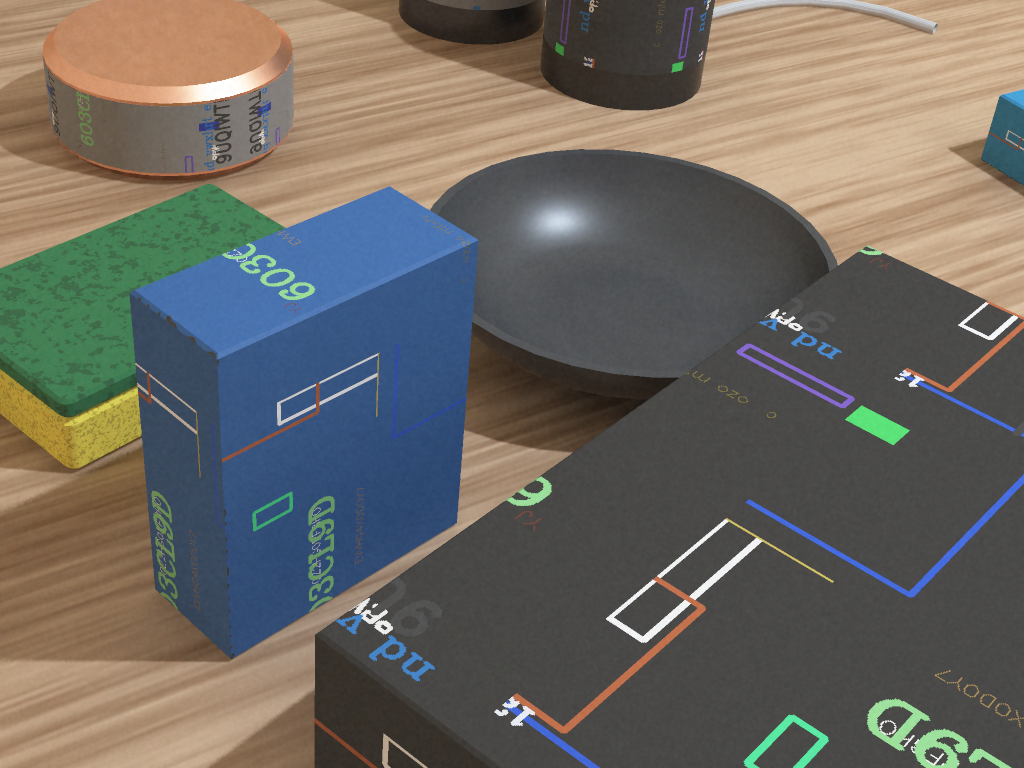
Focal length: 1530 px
width across the box near (303, 411) (centimeters) = 7.8
the bowl near (625, 264) depth value (centimeters) = 49.2
distance from camera to the box near (303, 411) (centimeters) = 32.6
distance from camera to the can near (169, 86) (centimeters) = 49.9
